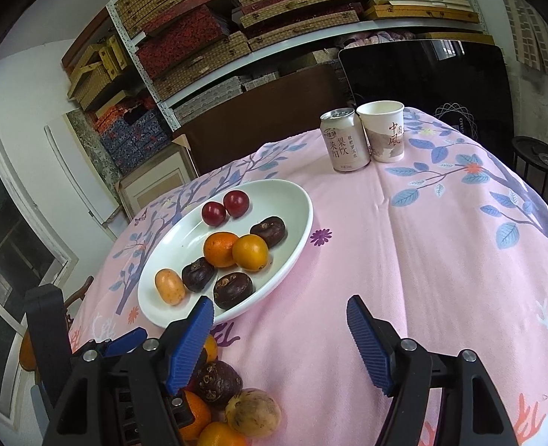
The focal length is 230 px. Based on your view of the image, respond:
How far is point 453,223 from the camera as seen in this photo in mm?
178

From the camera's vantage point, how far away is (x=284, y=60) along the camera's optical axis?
97.9cm

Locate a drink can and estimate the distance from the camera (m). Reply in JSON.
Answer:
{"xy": [344, 140], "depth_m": 0.306}

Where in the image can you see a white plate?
(298, 231)

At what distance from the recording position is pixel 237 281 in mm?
211

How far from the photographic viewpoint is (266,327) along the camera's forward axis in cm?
19.6

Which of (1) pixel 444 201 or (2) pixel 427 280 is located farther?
(1) pixel 444 201

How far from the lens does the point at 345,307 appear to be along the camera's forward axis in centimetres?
18.0

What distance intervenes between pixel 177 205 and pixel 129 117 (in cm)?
121.3

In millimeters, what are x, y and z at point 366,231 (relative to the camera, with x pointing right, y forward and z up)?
(100, 234, -8)

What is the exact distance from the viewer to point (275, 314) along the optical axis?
204 millimetres

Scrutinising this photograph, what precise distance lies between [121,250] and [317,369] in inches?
22.02

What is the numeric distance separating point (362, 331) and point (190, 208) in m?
0.459

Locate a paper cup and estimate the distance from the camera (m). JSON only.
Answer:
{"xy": [385, 129], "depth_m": 0.275}

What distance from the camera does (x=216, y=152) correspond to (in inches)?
45.39

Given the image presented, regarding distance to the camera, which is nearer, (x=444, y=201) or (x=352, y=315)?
(x=352, y=315)

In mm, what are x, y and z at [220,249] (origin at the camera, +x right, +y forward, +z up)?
(-60, 249, -29)

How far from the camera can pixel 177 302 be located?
0.799 feet

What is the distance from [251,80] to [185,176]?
0.621 metres

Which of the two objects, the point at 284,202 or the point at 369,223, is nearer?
the point at 369,223
